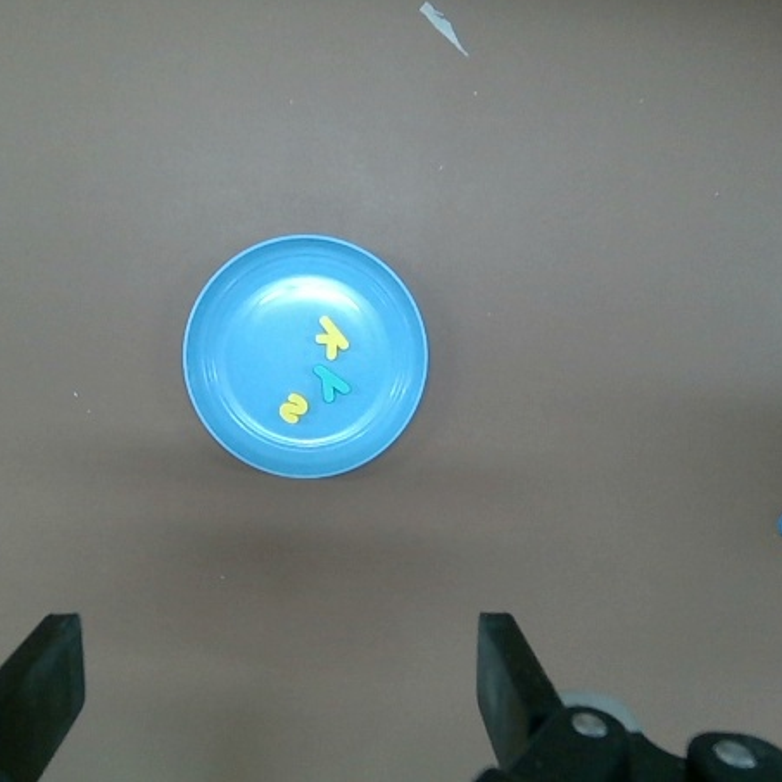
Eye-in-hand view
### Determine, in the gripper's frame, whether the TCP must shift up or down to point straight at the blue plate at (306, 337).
up

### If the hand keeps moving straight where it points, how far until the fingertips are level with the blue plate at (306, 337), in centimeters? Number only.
39.9

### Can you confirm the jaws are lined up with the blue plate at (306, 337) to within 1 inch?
No.

